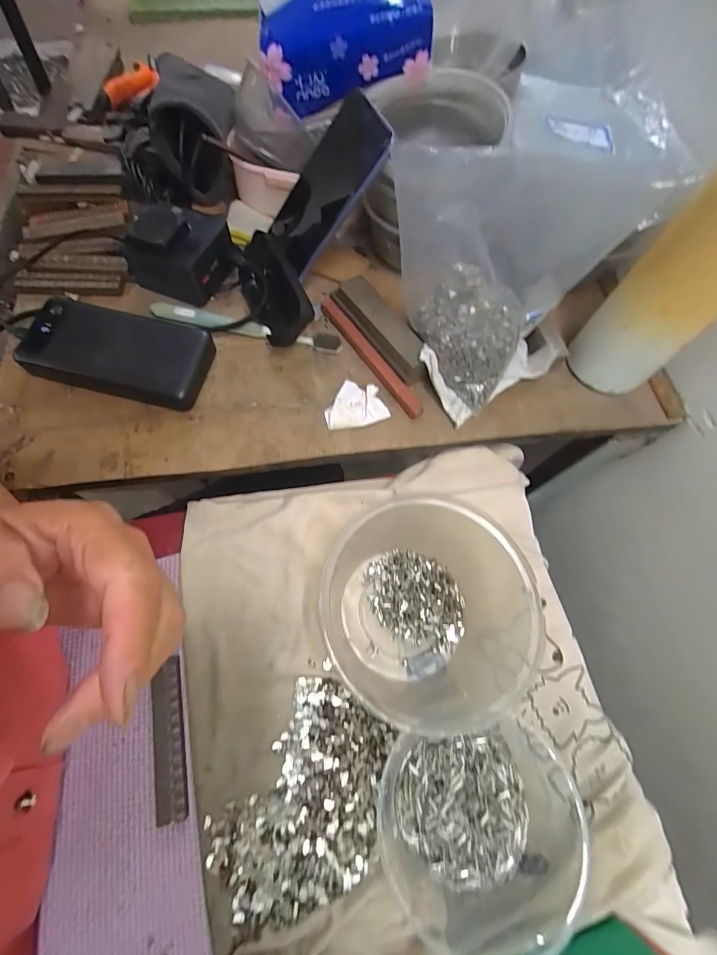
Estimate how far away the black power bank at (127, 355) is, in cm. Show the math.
Opposite edges: (25, 331), (208, 374)
Real size across the line of sight ≈ 16.5 cm
Size in pixels = √((208 − 25)² + (374 − 331)²) = 188 px
Focal length ≈ 400 px
Depth = focal length × real size ÷ size in pixels = 400 × 16.5 ÷ 188 = 35.1 cm
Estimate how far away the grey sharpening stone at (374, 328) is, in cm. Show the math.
Opposite edges: (342, 281), (423, 375)
Real size across the line of sight ≈ 11.3 cm
Size in pixels = √((423 − 342)² + (375 − 281)²) = 124 px
Depth = focal length × real size ÷ size in pixels = 400 × 11.3 ÷ 124 = 36.5 cm
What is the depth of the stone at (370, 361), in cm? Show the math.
Opposite edges: (323, 299), (419, 416)
Real size across the line of sight ≈ 13.9 cm
Size in pixels = √((419 − 323)² + (416 − 299)²) = 151 px
Depth = focal length × real size ÷ size in pixels = 400 × 13.9 ÷ 151 = 36.8 cm
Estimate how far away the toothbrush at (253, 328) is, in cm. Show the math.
Opposite edges: (149, 309), (340, 345)
Real size across the line of sight ≈ 18.2 cm
Size in pixels = √((340 − 149)² + (345 − 309)²) = 194 px
Depth = focal length × real size ÷ size in pixels = 400 × 18.2 ÷ 194 = 37.5 cm
